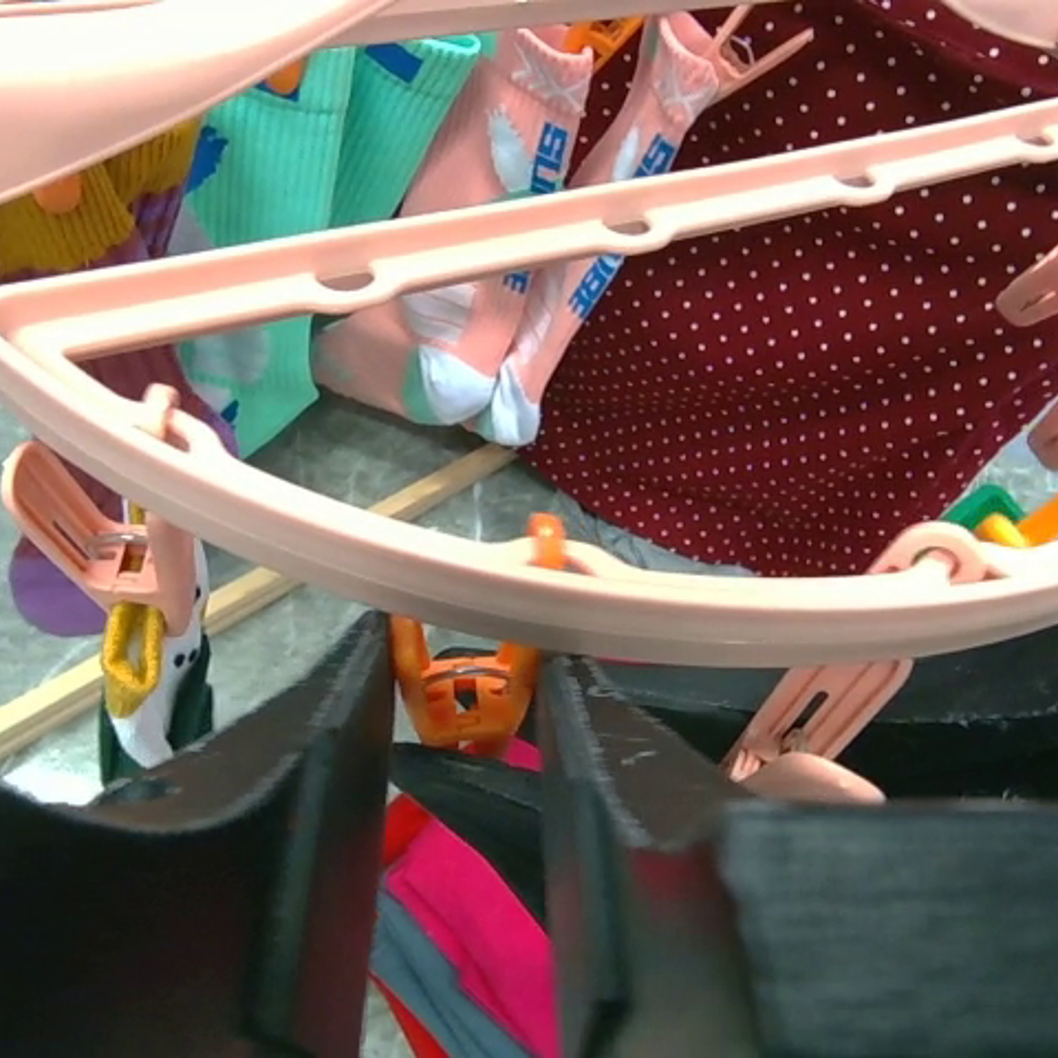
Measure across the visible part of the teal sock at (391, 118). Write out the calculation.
Physical size ≈ 3.9 cm
Endpoints: (350, 94), (430, 141)
Apparent size = sqrt((430 - 350)^2 + (141 - 94)^2) = 93 px
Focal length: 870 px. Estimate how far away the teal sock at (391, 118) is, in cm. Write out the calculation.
Distance from the camera = focal length * physical size / apparent size = 870 * 3.9 / 93 = 36.5 cm
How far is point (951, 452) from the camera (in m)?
0.438
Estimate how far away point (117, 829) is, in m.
0.040
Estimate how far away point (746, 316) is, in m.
0.446
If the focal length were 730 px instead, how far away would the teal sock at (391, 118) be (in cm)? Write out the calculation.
Distance from the camera = focal length * physical size / apparent size = 730 * 3.9 / 93 = 30.6 cm
